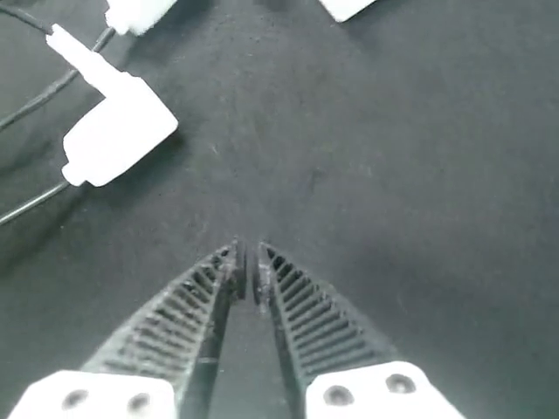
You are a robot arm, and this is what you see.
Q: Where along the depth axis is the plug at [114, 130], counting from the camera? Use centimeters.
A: 18.1 centimeters from the camera.
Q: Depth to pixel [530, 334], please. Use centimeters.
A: Approximately 18.6 centimeters.
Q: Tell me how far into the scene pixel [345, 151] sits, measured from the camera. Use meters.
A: Close to 0.201 meters.
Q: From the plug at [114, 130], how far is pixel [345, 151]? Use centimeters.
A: approx 11.1 centimeters
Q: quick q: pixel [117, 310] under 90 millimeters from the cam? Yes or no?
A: no
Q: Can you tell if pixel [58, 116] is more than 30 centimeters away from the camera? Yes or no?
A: no
